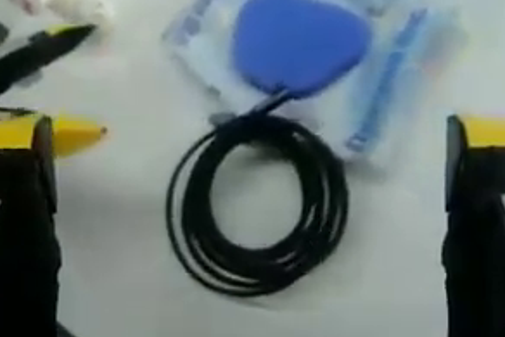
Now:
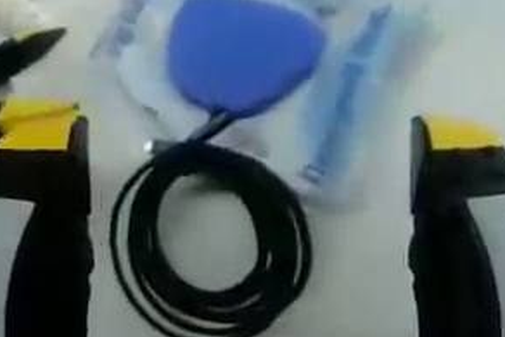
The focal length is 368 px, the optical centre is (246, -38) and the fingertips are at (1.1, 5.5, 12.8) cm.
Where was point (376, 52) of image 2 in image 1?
[414, 44]
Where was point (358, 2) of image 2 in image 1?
[401, 5]
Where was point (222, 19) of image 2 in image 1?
[283, 15]
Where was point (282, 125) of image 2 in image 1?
[333, 104]
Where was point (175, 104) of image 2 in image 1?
[237, 86]
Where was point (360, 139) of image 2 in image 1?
[398, 114]
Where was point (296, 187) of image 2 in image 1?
[341, 155]
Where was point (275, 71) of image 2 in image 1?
[328, 60]
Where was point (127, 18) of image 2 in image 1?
[196, 10]
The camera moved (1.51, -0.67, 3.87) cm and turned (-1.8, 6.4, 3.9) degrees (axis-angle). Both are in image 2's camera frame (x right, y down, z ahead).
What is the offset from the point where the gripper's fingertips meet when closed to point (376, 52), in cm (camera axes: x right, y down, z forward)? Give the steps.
In image 1: (414, 44)
Lens distortion: large, but it mostly cancels out here
Corrected for the turn = (414, 44) rotated by (1.8, -6.4, -3.9) degrees = (370, 19)
Disparity in y = 19 - 52 = -33 px
Pixels from centre = 19 - (-38) = 57 px
Depth = (focal length * move down - pixels from centre * move ahead) / disparity = (368 * (-0.67) - 57 * 3.87) / (-33) = (-246.56 - 220.59) / (-33) = -467.15 / (-33) = 14.2 cm
Right of the camera: about 5.4 cm
Down from the camera: about 3.7 cm
From the fingertips = (right, down, depth) - fingertips = (5.4, 3.7, 14.2) - (1.1, 5.5, 12.8) = (4.3, -1.8, 1.4) cm
If I closed now, would that point be between the fingertips? maybe
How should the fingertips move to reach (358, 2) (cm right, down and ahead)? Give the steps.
In image 1: (401, 5)
Lens distortion: large, but it mostly cancels out here
Corrected for the turn = (401, 5) rotated by (1.8, -6.4, -3.9) degrees = (356, -17)
Disparity in y = -17 - 2 = -19 px
Pixels from centre = -17 - (-38) = 21 px
Depth = (focal length * move down - pixels from centre * move ahead) / disparity = (368 * (-0.67) - 21 * 3.87) / (-19) = (-246.56 - 81.27) / (-19) = -327.83 / (-19) = 17.3 cm
Right of the camera: about 5.5 cm
Down from the camera: about 2.0 cm
From the fingertips = (right, down, depth) - fingertips = (5.5, 2.0, 17.3) - (1.1, 5.5, 12.8) = (4.4, -3.5, 4.5) cm
If I closed now, would that point be between the fingertips? no
